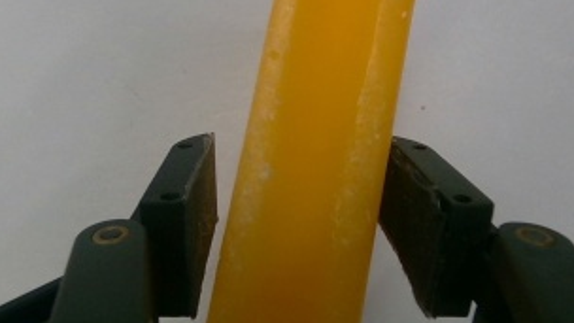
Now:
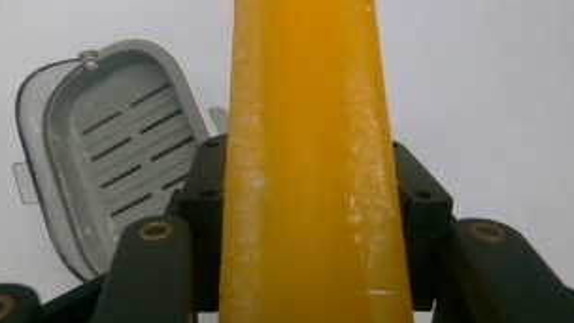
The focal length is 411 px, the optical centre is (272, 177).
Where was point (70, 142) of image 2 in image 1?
out of view
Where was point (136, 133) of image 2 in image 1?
out of view
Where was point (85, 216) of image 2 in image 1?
out of view
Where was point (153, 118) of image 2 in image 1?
out of view
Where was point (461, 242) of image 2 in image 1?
on the gripper
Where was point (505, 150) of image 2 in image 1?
out of view
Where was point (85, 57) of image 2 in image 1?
out of view
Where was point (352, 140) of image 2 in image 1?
moved
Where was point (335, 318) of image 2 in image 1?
moved
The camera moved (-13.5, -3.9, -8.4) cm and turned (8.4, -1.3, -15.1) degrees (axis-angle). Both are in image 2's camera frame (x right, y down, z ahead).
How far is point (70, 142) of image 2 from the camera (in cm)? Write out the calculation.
Match in image 1: out of view, so can't triangulate
Estimated depth ≈ 22.1 cm
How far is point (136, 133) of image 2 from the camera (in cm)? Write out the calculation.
Match in image 1: out of view, so can't triangulate
Estimated depth ≈ 21.4 cm
